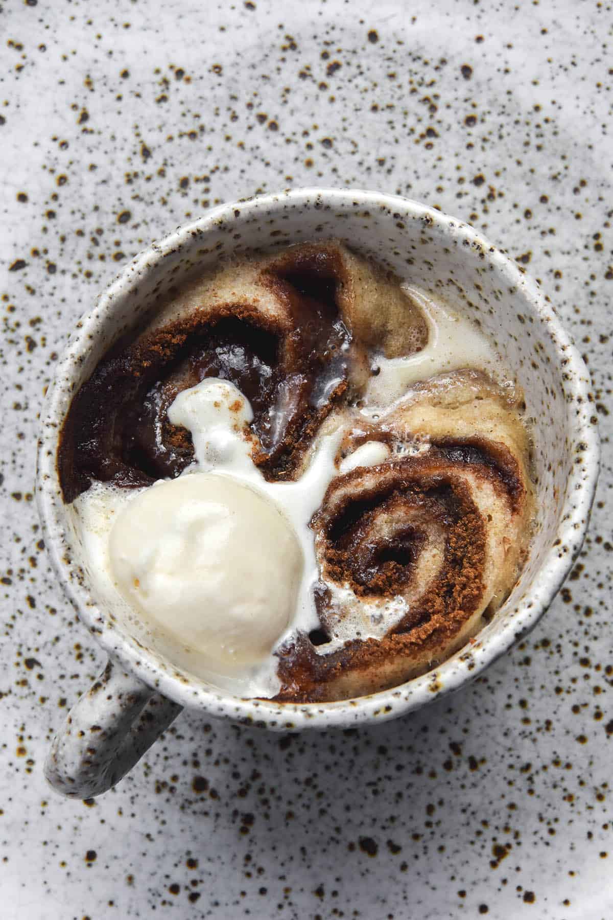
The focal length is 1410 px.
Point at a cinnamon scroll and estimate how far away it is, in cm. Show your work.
Pixel: (246, 346)
Edge pixels: (59, 454), (398, 285)
Size in pixels = √((398 − 59)² + (454 − 285)²) = 379 px
Physical size ≈ 6.8 cm
Distance = focal length × physical size / size in pixels = 1410 × 6.8 / 379 = 25.3 cm
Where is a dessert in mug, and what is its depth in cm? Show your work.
Pixel: (301, 476)
Edge pixels: (62, 442), (528, 509)
Size in pixels = √((528 − 62)² + (509 − 442)²) = 471 px
Physical size ≈ 8.3 cm
Distance = focal length × physical size / size in pixels = 1410 × 8.3 / 471 = 24.8 cm
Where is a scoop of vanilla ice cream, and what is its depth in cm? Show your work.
Pixel: (210, 565)
Edge pixels: (134, 499), (283, 629)
Size in pixels = √((283 − 134)² + (629 − 499)²) = 198 px
Physical size ≈ 3.4 cm
Distance = focal length × physical size / size in pixels = 1410 × 3.4 / 198 = 24.2 cm
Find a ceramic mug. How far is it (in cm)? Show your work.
Pixel: (427, 267)
Edge pixels: (46, 773), (501, 253)
Size in pixels = √((501 − 46)² + (773 − 253)²) = 691 px
Physical size ≈ 11.9 cm
Distance = focal length × physical size / size in pixels = 1410 × 11.9 / 691 = 24.3 cm
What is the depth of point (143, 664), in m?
0.232
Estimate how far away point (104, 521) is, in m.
0.249
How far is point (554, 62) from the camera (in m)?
0.301
